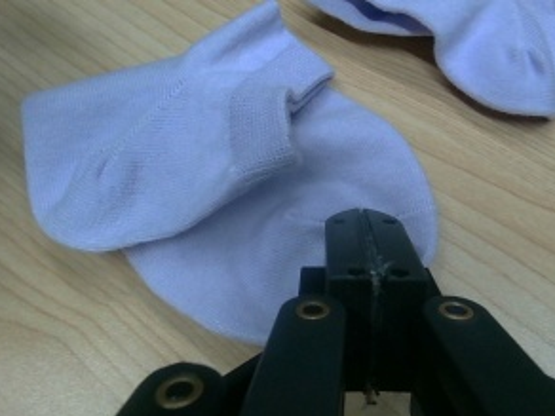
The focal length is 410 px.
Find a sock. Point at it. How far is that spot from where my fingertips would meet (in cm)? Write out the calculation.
Where the fingertips would meet: at (351, 251), depth ≈ 11.2 cm
Sock: at (154, 137), depth ≈ 10.6 cm
Ahead = object depth - fingertip depth = 10.6 - 11.2 = -0.6 cm
Right of the fingertips ≈ -5.1 cm
Down from the fingertips ≈ -3.0 cm
Distance = sqrt(ahead^2 + right^2 + down^2) = sqrt((-0.6)^2 + (-5.1)^2 + (-3.0)^2) = 5.9 cm
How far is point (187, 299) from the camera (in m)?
0.094
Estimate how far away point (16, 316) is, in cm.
10.7
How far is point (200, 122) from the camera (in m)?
0.108
